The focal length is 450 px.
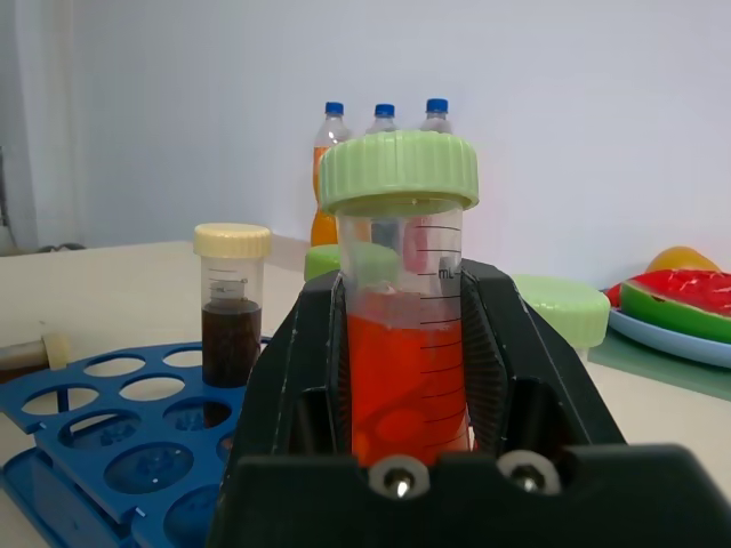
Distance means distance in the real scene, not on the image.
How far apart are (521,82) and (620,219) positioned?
0.223 m

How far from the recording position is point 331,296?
3.39 inches

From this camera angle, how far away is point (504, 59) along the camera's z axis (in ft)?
2.015

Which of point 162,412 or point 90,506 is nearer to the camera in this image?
point 90,506

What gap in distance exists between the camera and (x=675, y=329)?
39.7cm

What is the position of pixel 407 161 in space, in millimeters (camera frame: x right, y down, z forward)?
(8, -20, 79)

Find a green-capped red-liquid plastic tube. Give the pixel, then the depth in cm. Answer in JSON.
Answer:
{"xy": [403, 341], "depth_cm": 8.9}

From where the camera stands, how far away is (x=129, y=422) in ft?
0.589

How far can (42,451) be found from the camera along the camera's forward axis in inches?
6.45

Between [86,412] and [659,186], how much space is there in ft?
1.988

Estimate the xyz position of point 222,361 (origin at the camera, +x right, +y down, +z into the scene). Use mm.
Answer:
(-64, 41, 210)

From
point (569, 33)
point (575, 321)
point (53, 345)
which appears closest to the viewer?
point (575, 321)

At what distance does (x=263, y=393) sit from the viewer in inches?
2.59

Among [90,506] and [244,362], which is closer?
[90,506]

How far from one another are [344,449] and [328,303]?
0.085 feet

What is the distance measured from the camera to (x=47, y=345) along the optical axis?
28.5 cm

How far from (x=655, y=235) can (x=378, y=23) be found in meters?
0.505

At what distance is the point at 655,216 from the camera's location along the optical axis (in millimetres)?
541
